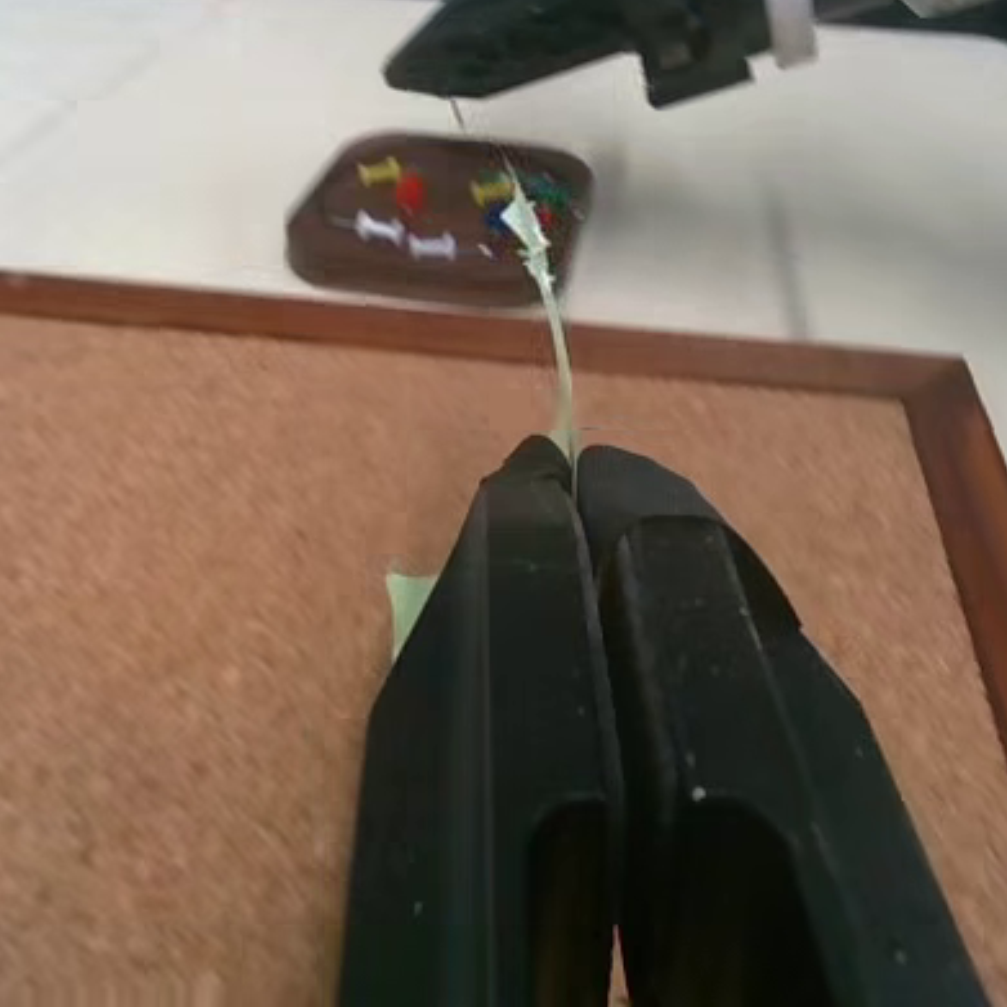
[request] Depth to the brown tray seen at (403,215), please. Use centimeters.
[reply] About 30.9 cm
